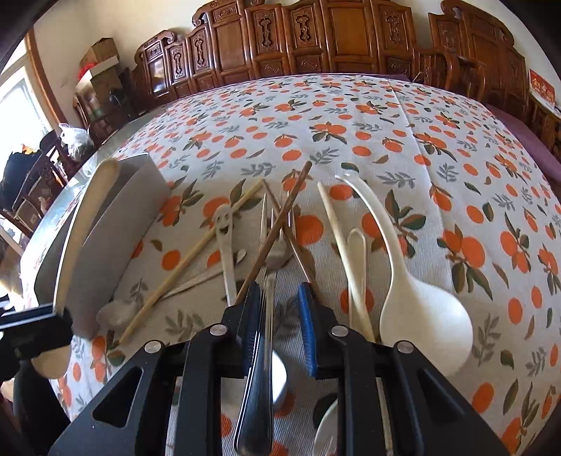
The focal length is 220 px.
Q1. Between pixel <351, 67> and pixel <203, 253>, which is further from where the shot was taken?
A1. Pixel <351, 67>

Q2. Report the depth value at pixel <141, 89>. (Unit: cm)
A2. 125.9 cm

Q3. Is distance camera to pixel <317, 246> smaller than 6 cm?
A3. Nope

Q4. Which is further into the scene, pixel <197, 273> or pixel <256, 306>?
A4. Pixel <197, 273>

